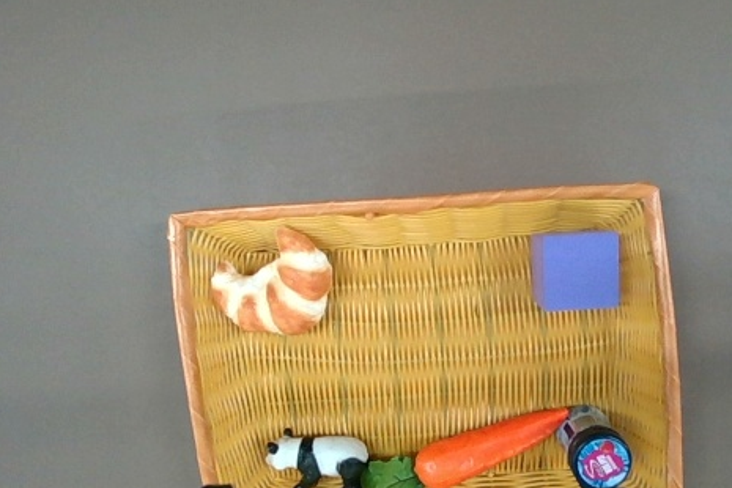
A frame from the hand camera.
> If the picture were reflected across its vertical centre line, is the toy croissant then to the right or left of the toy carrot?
right
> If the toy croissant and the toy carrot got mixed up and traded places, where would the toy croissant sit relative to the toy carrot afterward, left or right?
right
